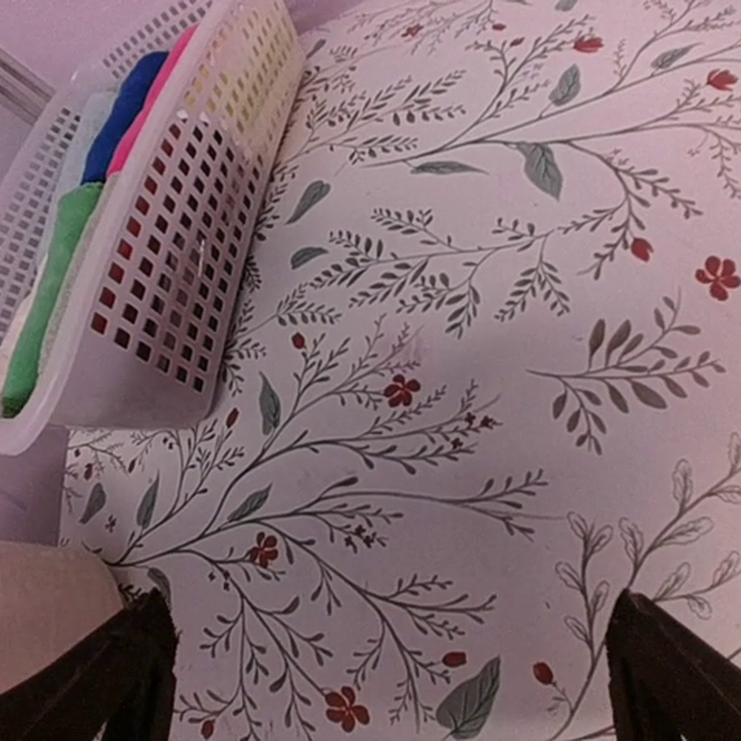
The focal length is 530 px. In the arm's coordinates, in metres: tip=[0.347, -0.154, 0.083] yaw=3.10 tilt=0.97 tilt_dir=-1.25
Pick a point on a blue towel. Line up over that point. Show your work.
Blue towel: pixel (135, 88)
Going straight down, the gripper lands at: (501, 611)
Offset right in the picture: about -0.213 m
Offset up in the picture: about 0.326 m
Picture right, in the arm's axes = (cos(yaw), sin(yaw)) = (cos(3.10), sin(3.10)) = (-0.999, 0.042)
Picture up, in the arm's axes = (-sin(yaw), cos(yaw)) = (-0.042, -0.999)
Move = offset right * picture right + offset up * picture up = -0.213 * (-0.999, 0.042) + 0.326 * (-0.042, -0.999) = (0.199, -0.335) m
New position = tip + move = (0.347, -0.154) + (0.199, -0.335) = (0.546, -0.489) m
Length of the move = sqrt(0.199^2 + (-0.335)^2) = 0.390 m
Lined up before the move (within 0.02 m)? 0.390 >= 0.02, so no
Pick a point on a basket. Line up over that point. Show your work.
Basket: pixel (135, 351)
Going straight down, the gripper lands at: (501, 611)
Offset right in the picture: about -0.121 m
Offset up in the picture: about 0.094 m
Picture right, in the arm's axes = (cos(yaw), sin(yaw)) = (cos(3.10), sin(3.10)) = (-0.999, 0.042)
Picture up, in the arm's axes = (-sin(yaw), cos(yaw)) = (-0.042, -0.999)
Move = offset right * picture right + offset up * picture up = -0.121 * (-0.999, 0.042) + 0.094 * (-0.042, -0.999) = (0.117, -0.099) m
New position = tip + move = (0.347, -0.154) + (0.117, -0.099) = (0.464, -0.253) m
Length of the move = sqrt(0.117^2 + (-0.099)^2) = 0.153 m
Lined up before the move (within 0.02 m)? 0.153 >= 0.02, so no
